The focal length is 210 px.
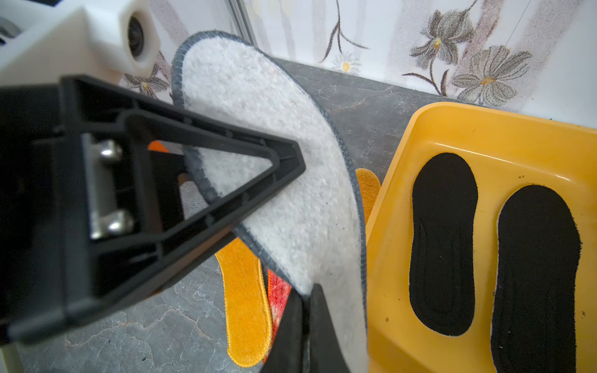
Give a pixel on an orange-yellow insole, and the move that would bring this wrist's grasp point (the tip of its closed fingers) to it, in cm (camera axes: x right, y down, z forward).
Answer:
(245, 306), offset (-7.5, 10.2, 17.9)

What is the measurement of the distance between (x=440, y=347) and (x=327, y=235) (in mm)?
230

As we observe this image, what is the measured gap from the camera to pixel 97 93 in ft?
0.207

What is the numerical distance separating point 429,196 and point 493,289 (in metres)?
0.117

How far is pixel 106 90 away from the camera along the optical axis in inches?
2.49

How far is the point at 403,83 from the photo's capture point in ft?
1.545

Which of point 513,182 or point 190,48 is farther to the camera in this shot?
point 513,182

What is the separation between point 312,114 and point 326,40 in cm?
47.2

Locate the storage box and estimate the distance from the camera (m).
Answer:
[451,116], 0.306 m

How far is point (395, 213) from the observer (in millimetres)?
295

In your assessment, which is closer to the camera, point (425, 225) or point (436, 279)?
point (436, 279)

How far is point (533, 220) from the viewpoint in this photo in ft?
0.848

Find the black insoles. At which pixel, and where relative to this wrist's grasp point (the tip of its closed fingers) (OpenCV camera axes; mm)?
[442, 242], offset (174, 20, 167)

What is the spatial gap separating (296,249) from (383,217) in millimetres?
206

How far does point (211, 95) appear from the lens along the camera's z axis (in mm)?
105

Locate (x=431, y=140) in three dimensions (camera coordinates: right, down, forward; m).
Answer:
(0.206, -0.061, 0.337)

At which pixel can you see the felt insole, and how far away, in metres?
[323, 180], 0.110 metres

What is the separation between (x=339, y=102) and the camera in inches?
18.17

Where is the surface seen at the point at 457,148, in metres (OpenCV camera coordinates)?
(0.243, -0.048, 0.331)

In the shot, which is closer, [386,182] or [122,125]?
[122,125]

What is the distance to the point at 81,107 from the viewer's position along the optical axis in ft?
0.197
